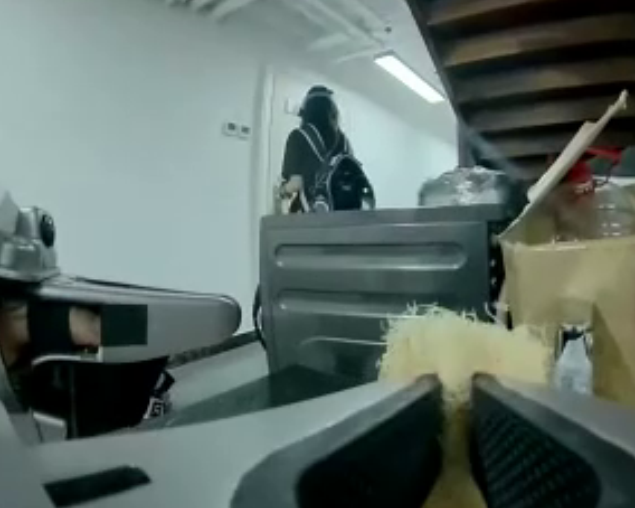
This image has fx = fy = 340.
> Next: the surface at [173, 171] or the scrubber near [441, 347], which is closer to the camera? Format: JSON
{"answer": "scrubber near [441, 347]"}
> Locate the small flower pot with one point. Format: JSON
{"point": null}
